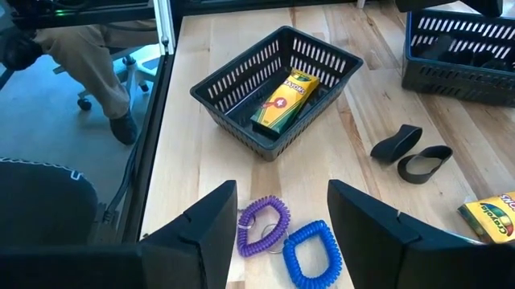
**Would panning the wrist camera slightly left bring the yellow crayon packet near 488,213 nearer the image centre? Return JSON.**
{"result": "no"}

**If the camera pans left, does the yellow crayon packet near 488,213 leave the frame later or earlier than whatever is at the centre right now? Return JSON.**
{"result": "earlier"}

